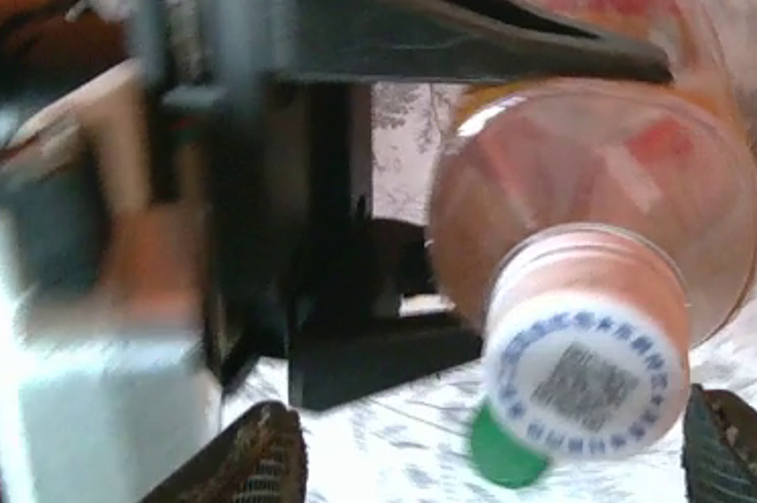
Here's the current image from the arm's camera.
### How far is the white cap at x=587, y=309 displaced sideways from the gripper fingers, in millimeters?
Something like 14 mm right.

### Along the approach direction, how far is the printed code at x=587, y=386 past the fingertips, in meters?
0.022 m more.

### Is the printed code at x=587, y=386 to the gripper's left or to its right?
The answer is right.

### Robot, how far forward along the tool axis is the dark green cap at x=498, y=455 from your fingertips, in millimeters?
180 mm more.

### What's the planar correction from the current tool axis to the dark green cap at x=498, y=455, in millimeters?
Move 7 mm right and 195 mm down.

